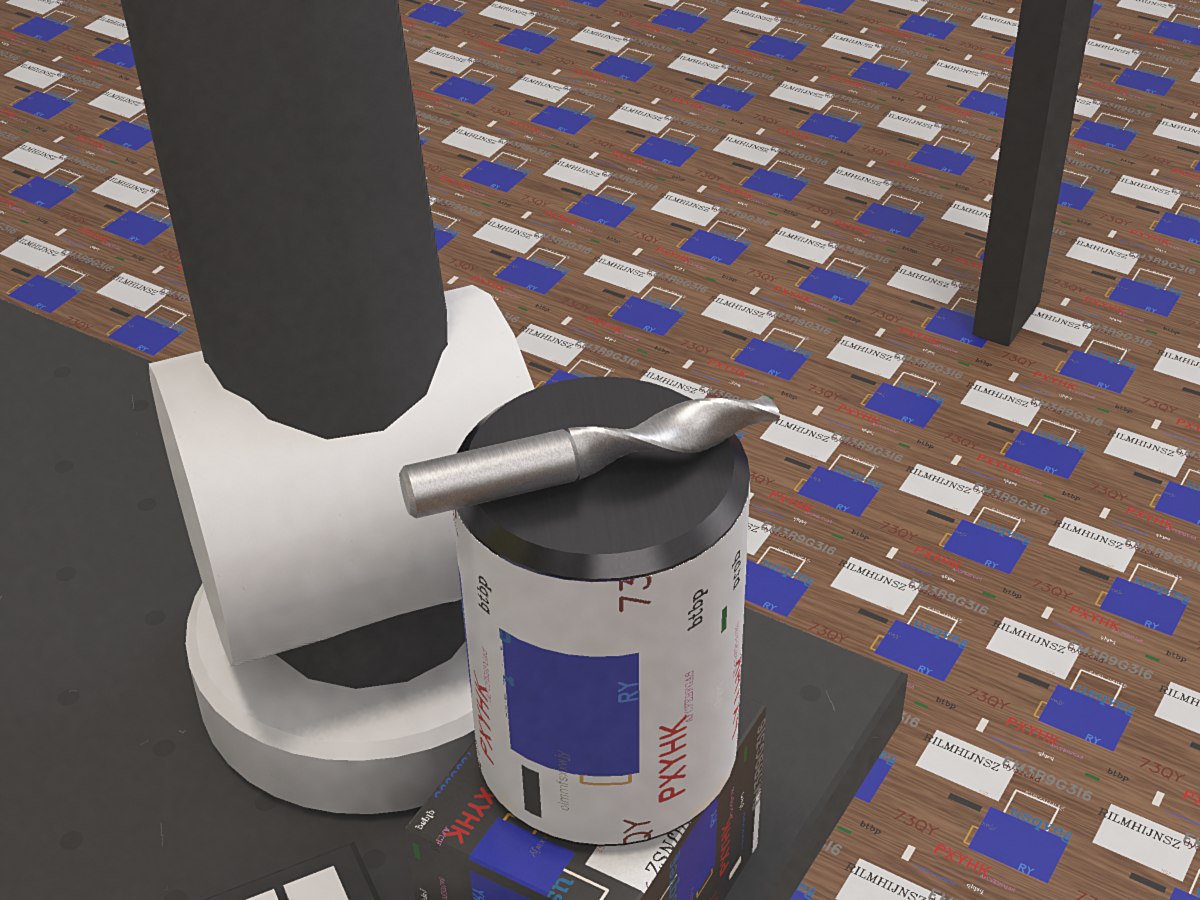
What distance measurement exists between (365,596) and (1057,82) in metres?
1.368

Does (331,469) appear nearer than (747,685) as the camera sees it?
Yes

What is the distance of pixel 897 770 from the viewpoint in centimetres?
150.4

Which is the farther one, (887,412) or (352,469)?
(887,412)

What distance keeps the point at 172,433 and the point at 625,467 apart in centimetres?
15.4

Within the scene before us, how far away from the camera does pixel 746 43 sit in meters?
2.459

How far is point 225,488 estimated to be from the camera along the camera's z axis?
505 millimetres

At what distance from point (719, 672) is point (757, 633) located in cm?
18.3

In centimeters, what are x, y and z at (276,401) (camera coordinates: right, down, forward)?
(-9.3, -1.4, 51.1)

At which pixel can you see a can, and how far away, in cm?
(606,623), 42.2 cm

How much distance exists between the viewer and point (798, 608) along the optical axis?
1.648 m

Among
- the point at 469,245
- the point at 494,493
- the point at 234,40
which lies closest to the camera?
the point at 494,493

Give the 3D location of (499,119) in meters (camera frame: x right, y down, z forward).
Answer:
(-0.131, -0.430, 2.318)

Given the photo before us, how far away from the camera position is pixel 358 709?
0.568 metres

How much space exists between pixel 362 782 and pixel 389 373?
0.138 m

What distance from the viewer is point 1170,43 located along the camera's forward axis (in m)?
2.438

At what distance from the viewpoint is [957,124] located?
7.506 feet

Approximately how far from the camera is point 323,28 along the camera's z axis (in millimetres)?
464
